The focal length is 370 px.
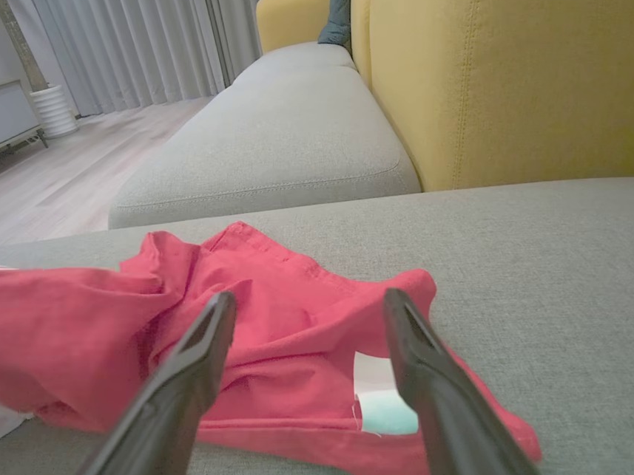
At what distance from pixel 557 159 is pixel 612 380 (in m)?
0.40

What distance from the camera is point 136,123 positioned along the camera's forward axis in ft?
9.96

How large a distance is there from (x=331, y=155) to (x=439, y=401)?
593mm

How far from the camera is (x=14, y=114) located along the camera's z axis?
2.51m

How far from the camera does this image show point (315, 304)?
0.777 feet

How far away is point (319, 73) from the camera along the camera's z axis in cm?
132.9

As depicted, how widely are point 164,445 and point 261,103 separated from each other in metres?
1.01

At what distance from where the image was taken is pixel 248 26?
339.9 cm

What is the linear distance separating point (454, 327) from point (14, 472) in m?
0.28

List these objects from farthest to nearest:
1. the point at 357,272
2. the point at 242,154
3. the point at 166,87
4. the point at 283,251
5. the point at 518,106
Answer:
the point at 166,87, the point at 242,154, the point at 518,106, the point at 283,251, the point at 357,272

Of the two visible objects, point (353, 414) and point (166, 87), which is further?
point (166, 87)

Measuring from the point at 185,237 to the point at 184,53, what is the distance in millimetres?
3677

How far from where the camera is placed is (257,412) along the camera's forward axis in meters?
0.18

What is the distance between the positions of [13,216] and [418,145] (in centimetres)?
186.2

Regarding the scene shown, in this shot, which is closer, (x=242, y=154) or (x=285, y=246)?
(x=285, y=246)

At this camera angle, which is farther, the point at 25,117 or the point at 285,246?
the point at 25,117

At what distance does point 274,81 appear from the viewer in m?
1.30

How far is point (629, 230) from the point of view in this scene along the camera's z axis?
30.9 cm

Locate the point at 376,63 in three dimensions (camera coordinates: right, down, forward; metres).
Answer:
(0.191, -0.563, 1.246)

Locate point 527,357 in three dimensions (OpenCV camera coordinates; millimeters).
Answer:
(123, 70, 209)

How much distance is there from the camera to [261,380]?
0.607ft

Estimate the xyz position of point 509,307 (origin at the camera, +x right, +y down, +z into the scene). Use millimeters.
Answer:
(128, 47, 244)

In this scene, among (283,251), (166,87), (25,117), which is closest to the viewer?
(283,251)
